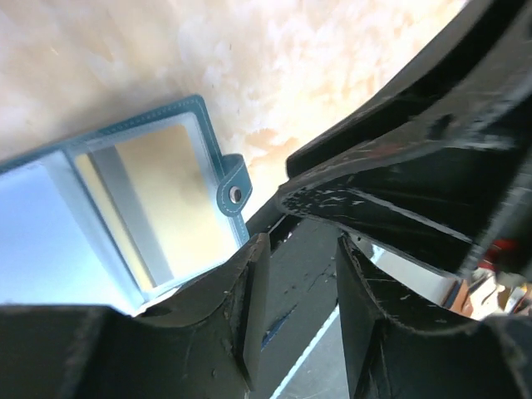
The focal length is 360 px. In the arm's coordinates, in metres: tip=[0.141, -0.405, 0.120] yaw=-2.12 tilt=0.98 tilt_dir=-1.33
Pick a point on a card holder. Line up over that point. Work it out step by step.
Card holder: pixel (150, 191)
Where the gripper would land: (188, 207)
Offset right in the picture: about -0.020 m
Offset up in the picture: about 0.011 m
Picture right, in the arm's axes = (cos(yaw), sin(yaw)) = (cos(-2.12), sin(-2.12)) = (-0.522, -0.853)
Picture up, in the arm's axes = (-sin(yaw), cos(yaw)) = (0.853, -0.522)
Move = offset right * picture right + offset up * picture up = -0.020 * (-0.522, -0.853) + 0.011 * (0.853, -0.522) = (0.020, 0.011) m
Goal = tip + move = (0.141, -0.405) + (0.020, 0.011) = (0.161, -0.394) m
Length of the move = sqrt(0.020^2 + 0.011^2) = 0.023 m
Lined up already (within 0.02 m)? 0.023 >= 0.02, so no
